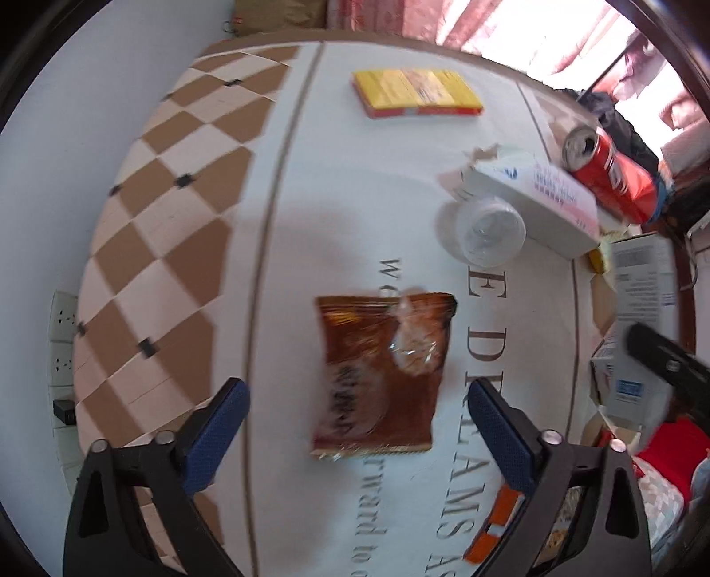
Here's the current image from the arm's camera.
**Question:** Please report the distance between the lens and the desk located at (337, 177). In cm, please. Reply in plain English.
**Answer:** Approximately 14.7 centimeters.

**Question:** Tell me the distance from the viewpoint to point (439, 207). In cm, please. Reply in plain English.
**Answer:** That's 14.8 centimeters.

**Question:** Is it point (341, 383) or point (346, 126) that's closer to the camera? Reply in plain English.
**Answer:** point (341, 383)

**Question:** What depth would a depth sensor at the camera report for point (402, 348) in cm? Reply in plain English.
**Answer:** Maybe 11.6 centimeters.

